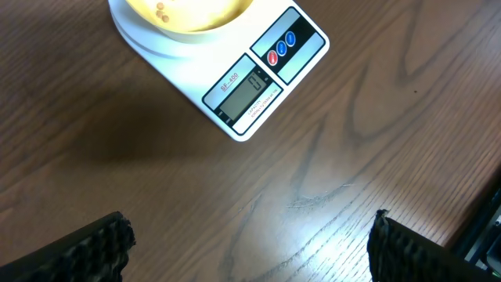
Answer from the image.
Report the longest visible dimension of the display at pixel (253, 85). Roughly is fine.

2in

